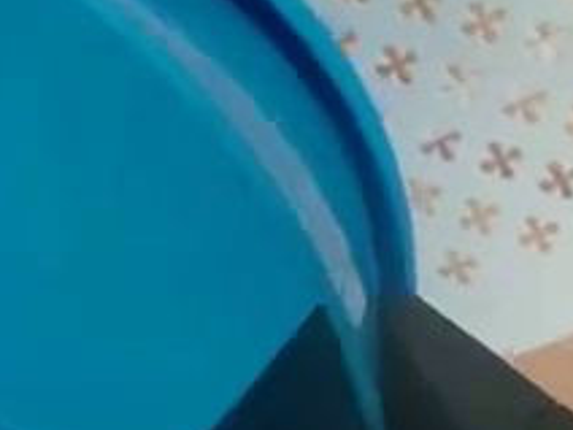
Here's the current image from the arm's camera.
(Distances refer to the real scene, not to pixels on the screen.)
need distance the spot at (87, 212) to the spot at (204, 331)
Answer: roughly 26 mm
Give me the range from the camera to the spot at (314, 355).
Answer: roughly 85 mm
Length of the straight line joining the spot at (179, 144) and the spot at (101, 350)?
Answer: roughly 42 mm
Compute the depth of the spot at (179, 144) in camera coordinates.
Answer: roughly 127 mm
